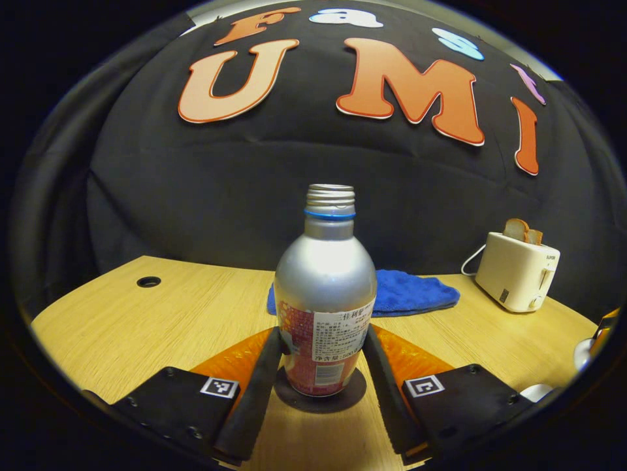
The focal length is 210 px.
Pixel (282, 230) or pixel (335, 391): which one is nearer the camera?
pixel (335, 391)
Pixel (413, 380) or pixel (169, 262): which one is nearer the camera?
pixel (413, 380)
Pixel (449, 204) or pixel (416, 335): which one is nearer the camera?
pixel (416, 335)
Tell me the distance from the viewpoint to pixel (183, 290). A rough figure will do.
12 inches
